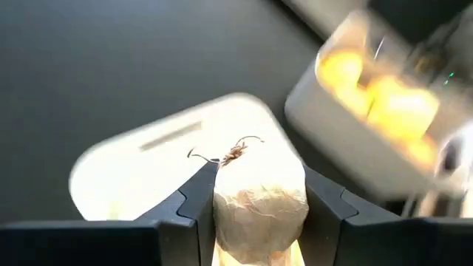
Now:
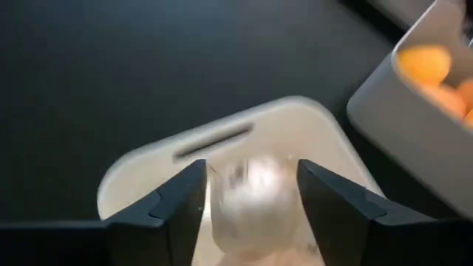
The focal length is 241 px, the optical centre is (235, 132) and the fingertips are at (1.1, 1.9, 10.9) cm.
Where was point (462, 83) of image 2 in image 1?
[369, 85]
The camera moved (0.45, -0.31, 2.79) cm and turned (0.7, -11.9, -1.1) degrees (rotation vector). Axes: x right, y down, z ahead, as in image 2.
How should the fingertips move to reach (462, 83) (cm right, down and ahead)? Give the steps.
In image 1: (369, 85)
Lens distortion: small, but the parallax is too slight for a reliable depth
Depth by eye ≈ 24.3 cm
Right of the camera ≈ 23.2 cm
Down from the camera ≈ -4.9 cm
From the fingertips = (right, down, depth) - fingertips = (23.2, -4.9, 24.3) - (1.1, 1.9, 10.9) = (22.1, -6.8, 13.4) cm
Would the fingertips close on that exact spot? no
